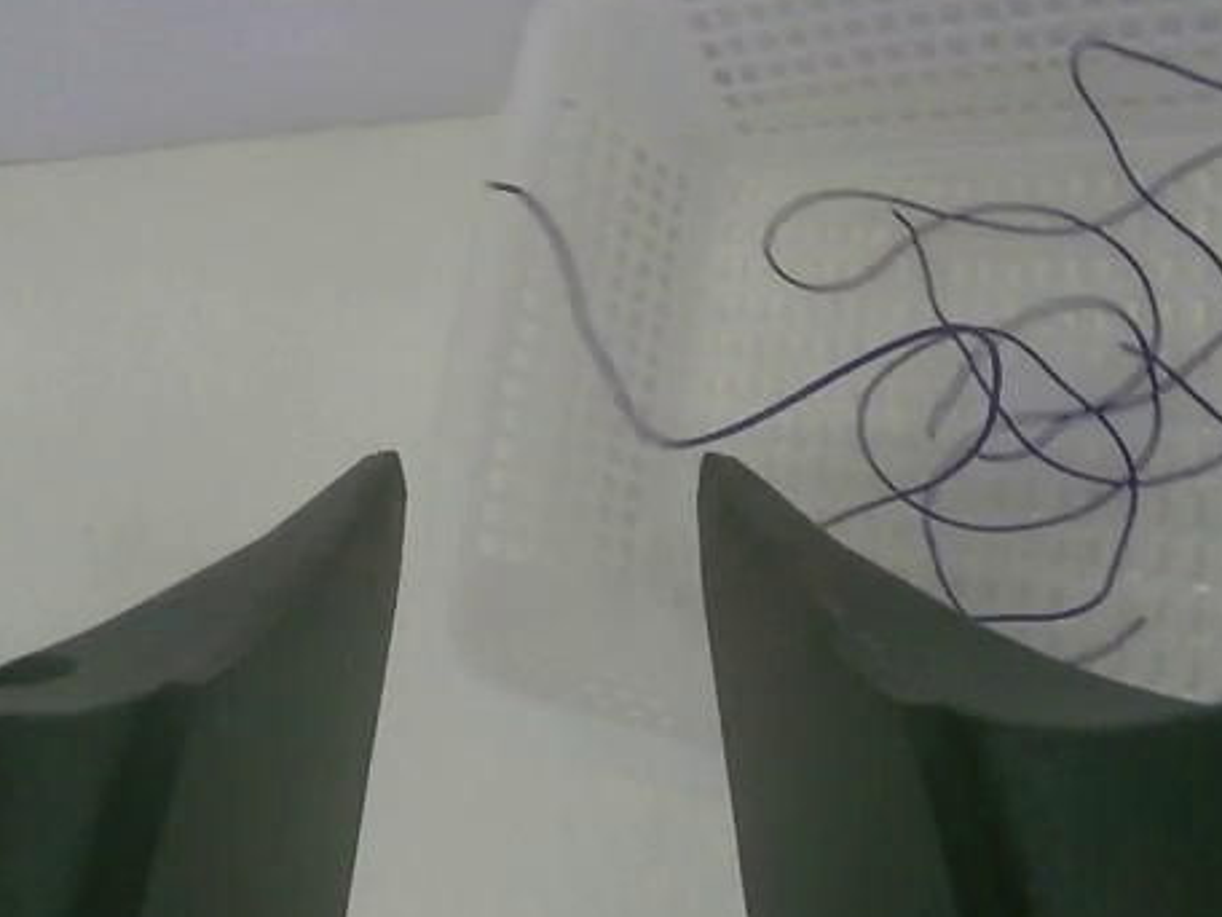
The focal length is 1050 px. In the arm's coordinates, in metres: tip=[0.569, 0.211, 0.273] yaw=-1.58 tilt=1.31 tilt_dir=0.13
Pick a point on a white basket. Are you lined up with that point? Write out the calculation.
White basket: pixel (874, 41)
Spot straight below the gripper: (900, 667)
Error right in the image ≈ 0.029 m, ignoring height (the point only appears left of the landing spot because of the viewpoint)
Error up in the image ≈ 0.207 m
Image right, in the arm's axes = (cos(yaw), sin(yaw)) = (cos(-1.58), sin(-1.58)) = (-0.009, -1.000)
Image up, in the arm's axes = (-sin(yaw), cos(yaw)) = (1.000, -0.009)
Move = error right * image right + error up * image up = 0.029 * (-0.009, -1.000) + 0.207 * (1.000, -0.009) = (0.207, -0.031) m
New position = tip + move = (0.569, 0.211) + (0.207, -0.031) = (0.776, 0.180) m
Length of the move = sqrt(0.207^2 + (-0.031)^2) = 0.209 m
Lined up (within 0.02 m)? 0.209 >= 0.02, so no
